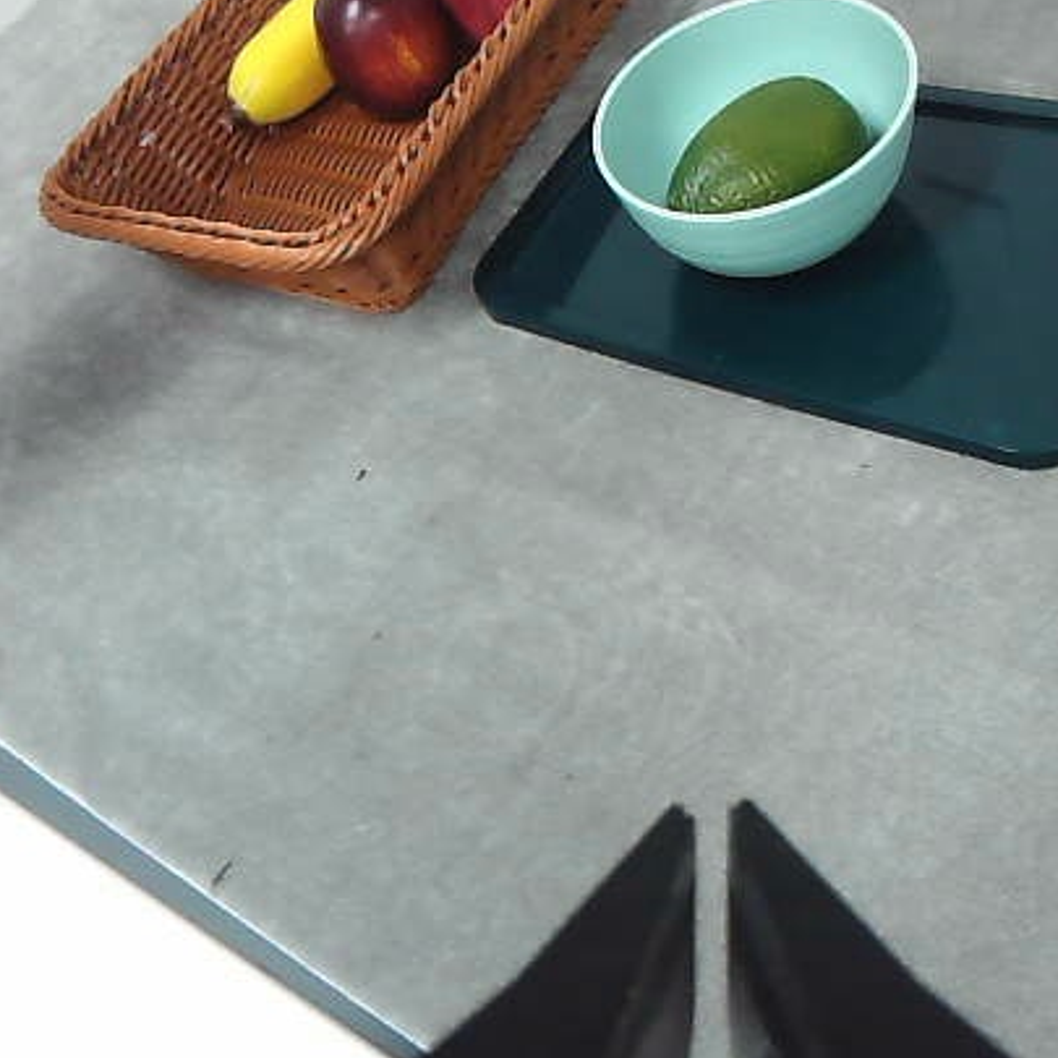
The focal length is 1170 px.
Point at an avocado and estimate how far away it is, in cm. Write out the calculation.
Location: (769, 144)
Edge pixels: (667, 196), (849, 105)
Size in pixels = √((849 - 667)² + (196 - 105)²) = 203 px
Actual size ≈ 7.4 cm
Distance from the camera = focal length × actual size / size in pixels = 1170 × 7.4 / 203 = 42.7 cm
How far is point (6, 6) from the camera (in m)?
0.74
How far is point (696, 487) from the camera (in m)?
0.41
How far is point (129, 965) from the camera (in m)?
0.37
